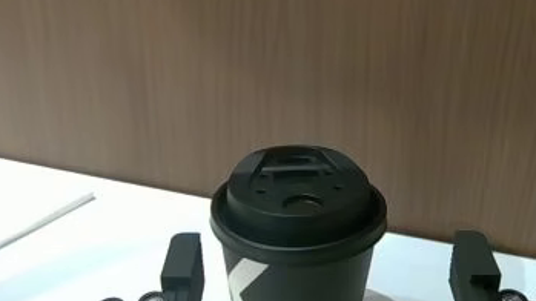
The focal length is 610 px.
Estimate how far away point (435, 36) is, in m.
0.399
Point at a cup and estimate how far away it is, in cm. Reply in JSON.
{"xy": [298, 215], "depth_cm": 27.5}
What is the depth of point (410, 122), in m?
0.426
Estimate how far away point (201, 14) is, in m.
0.447
